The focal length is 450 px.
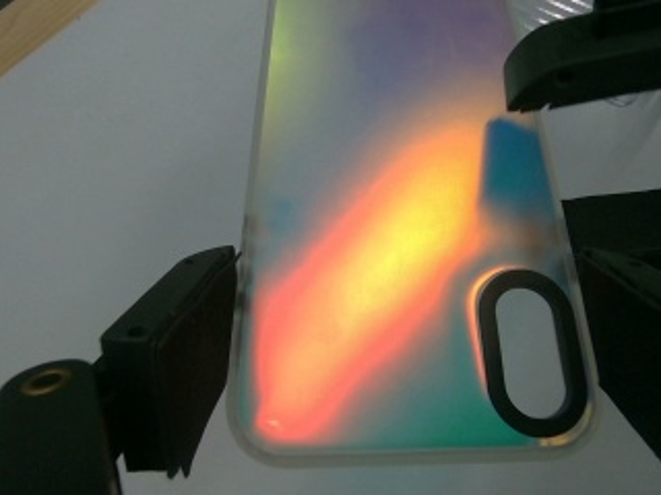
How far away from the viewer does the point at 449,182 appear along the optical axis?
94mm

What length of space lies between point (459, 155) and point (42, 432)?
0.086m

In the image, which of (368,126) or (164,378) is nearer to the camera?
(164,378)

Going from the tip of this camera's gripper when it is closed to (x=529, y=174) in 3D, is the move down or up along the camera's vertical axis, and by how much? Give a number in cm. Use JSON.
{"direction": "up", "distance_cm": 2.3}

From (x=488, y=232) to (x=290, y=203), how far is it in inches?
1.64

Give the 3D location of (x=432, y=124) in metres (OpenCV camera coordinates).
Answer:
(0.023, -0.028, 0.100)

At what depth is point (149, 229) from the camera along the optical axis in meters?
0.274

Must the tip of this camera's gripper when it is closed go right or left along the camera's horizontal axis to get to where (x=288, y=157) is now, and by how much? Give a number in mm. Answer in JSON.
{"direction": "left", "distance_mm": 26}

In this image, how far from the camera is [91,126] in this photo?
310 mm

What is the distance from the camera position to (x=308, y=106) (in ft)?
0.360

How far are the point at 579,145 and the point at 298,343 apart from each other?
0.251 metres

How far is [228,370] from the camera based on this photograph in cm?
8.7

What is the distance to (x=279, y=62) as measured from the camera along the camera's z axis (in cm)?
12.0

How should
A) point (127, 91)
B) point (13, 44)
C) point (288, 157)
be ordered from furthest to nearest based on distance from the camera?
point (13, 44), point (127, 91), point (288, 157)

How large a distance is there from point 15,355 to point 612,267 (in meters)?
0.289

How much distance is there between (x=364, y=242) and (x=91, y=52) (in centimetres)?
33.7

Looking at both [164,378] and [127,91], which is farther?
[127,91]

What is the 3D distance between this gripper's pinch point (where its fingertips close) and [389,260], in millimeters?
25

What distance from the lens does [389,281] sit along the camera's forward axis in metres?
0.087

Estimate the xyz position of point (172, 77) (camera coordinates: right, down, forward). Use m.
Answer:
(-0.110, -0.119, 0.320)

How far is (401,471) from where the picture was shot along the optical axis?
0.685 ft

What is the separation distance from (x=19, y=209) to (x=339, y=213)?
0.278 meters

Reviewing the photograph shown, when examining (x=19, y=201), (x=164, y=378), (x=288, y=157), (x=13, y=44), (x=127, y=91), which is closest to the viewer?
(x=164, y=378)

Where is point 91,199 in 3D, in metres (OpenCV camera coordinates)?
(-0.148, -0.030, 0.288)

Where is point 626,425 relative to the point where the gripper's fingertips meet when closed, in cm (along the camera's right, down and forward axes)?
(12.4, 7.7, 9.0)

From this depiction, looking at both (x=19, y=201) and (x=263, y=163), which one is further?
(x=19, y=201)

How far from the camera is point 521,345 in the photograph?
223mm
